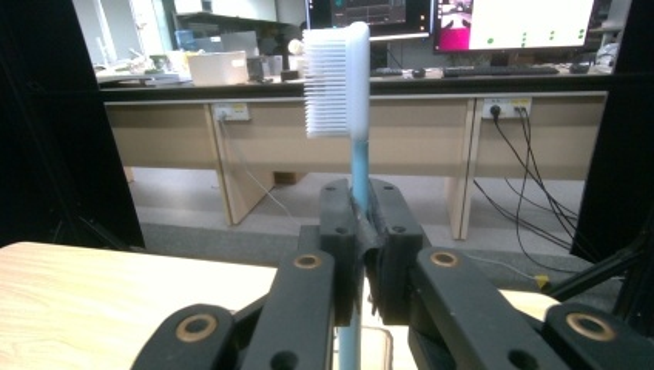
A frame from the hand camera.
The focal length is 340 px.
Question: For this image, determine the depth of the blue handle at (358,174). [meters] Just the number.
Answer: 0.10

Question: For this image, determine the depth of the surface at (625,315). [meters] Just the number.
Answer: 1.08

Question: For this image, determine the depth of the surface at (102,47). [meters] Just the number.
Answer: 4.09

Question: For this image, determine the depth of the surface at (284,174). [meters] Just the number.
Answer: 2.28

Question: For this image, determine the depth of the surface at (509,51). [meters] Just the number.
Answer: 1.49

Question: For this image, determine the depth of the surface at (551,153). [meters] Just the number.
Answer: 1.33

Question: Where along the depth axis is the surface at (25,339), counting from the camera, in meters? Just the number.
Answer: 0.35

